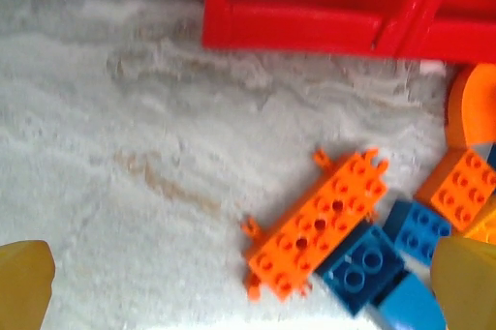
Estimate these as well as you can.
Prompt: Suppose a haze effect is added that grows stronger toward the bottom of the picture; which of the orange brick at (459, 186) or the curved orange arch looks hazier?
Response: The orange brick.

Prompt: If the image were flipped top to bottom before planning, on which side, left or right, would the orange brick at (459, 186) appear?
Response: Right.

Prompt: Scanning this photo from bottom to top, which of the curved orange arch or the orange brick at (459, 186) do you reach last?
Response: The curved orange arch.

